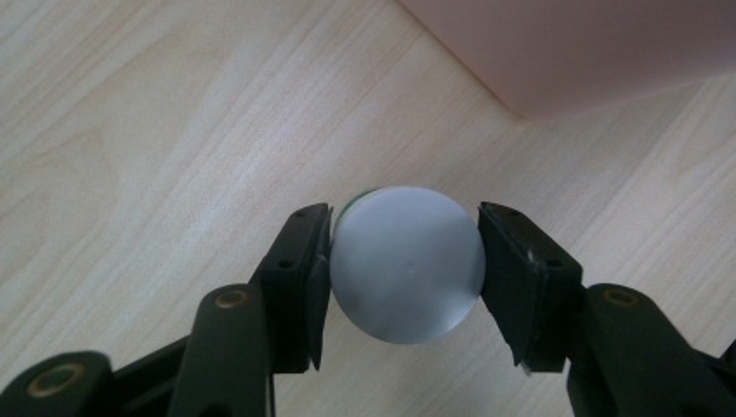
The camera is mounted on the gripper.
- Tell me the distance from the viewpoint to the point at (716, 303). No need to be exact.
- roughly 0.17 m
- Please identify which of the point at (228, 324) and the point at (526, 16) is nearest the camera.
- the point at (228, 324)
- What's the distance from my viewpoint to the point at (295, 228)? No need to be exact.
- roughly 0.09 m
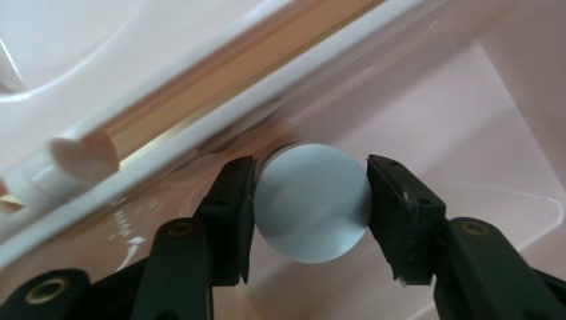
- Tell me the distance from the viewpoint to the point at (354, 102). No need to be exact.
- roughly 0.17 m
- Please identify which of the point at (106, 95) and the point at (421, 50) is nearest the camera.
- the point at (106, 95)
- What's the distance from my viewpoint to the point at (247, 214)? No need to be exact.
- roughly 0.09 m
